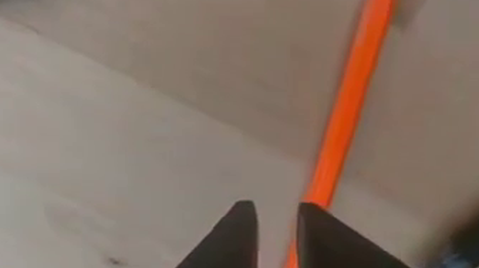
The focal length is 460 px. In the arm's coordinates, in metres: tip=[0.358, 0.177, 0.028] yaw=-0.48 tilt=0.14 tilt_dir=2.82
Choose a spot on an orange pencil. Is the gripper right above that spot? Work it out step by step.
Orange pencil: at (348, 101)
Spot straight below the gripper: (289, 150)
Gap right in the picture ~ 0.017 m
Gap up in the picture ~ 0.017 m
Picture right, in the arm's axes = (cos(yaw), sin(yaw)) = (cos(-0.48), sin(-0.48)) = (0.887, -0.462)
Picture up, in the arm's axes = (-sin(yaw), cos(yaw)) = (0.462, 0.887)
Move = gap right * picture right + gap up * picture up = 0.017 * (0.887, -0.462) + 0.017 * (0.462, 0.887) = (0.023, 0.007) m
Target = tip + move = (0.358, 0.177) + (0.023, 0.007) = (0.381, 0.184) m
Length of the move = sqrt(0.023**2 + 0.007**2) = 0.024 m
Lined up (within 0.02 m)? 0.024 >= 0.02, so no
